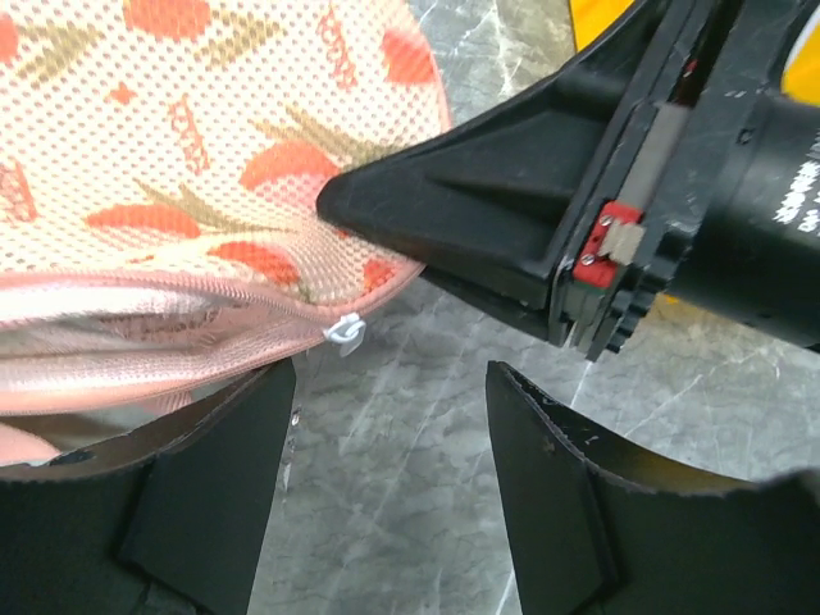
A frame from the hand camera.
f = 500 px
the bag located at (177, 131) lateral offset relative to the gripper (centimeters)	6.0 left
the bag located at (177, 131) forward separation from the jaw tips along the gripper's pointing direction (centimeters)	4.7
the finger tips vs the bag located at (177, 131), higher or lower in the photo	lower
